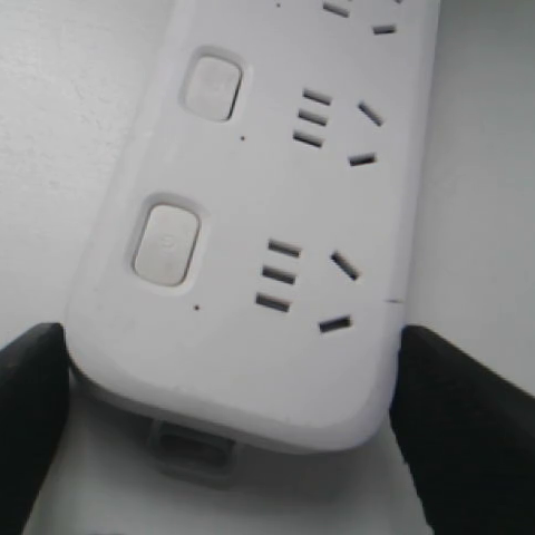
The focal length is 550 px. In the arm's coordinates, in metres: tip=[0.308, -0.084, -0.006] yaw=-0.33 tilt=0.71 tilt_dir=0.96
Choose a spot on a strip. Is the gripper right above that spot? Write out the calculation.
Strip: at (241, 346)
Going straight down, the gripper lands at: (235, 389)
Offset right in the picture ~ -0.004 m
Offset up in the picture ~ 0.006 m
Picture right, in the arm's axes = (cos(yaw), sin(yaw)) = (cos(-0.33), sin(-0.33)) = (0.946, -0.324)
Picture up, in the arm's axes = (-sin(yaw), cos(yaw)) = (0.324, 0.946)
Move = offset right * picture right + offset up * picture up = -0.004 * (0.946, -0.324) + 0.006 * (0.324, 0.946) = (-0.002, 0.007) m
Goal = tip + move = (0.308, -0.084) + (-0.002, 0.007) = (0.306, -0.077) m
Length of the move = sqrt((-0.002)**2 + 0.007**2) = 0.007 m
Lined up (within 0.02 m)? 0.007 < 0.02, so yes
